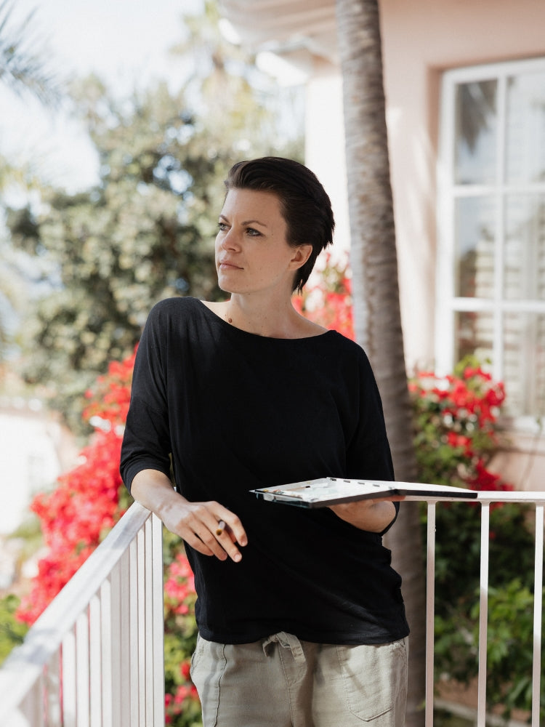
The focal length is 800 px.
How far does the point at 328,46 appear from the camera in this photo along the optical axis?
5.64 metres

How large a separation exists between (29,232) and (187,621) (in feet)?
28.9

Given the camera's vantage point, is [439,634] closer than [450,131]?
Yes

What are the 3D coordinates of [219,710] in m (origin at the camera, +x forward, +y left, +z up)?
(1.68, 0.11, -0.73)

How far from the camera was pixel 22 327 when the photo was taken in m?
12.0

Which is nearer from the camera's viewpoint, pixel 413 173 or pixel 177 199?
pixel 413 173

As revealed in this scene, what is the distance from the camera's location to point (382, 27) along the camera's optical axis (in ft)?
16.9

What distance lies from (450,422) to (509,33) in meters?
2.32

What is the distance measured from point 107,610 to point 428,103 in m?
4.29

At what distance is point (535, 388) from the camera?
4.96 meters

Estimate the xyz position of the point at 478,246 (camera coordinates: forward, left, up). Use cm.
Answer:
(508, -132, 74)

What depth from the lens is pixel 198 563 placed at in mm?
1763

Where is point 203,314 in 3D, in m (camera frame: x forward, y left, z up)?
(1.81, 0.16, 0.11)

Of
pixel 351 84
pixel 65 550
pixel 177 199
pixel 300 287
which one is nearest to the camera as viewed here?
pixel 300 287

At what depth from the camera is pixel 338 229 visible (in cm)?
573

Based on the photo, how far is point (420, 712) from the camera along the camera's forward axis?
3.09m

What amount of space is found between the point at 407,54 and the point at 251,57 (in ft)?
45.2

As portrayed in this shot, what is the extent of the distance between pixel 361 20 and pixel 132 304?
8.42 meters

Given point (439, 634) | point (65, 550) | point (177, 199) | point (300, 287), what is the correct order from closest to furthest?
point (300, 287)
point (439, 634)
point (65, 550)
point (177, 199)

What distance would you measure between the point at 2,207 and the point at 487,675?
10.2m

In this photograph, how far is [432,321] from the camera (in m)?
5.12

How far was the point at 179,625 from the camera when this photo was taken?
4.37 metres

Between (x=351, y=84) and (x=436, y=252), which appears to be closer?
(x=351, y=84)
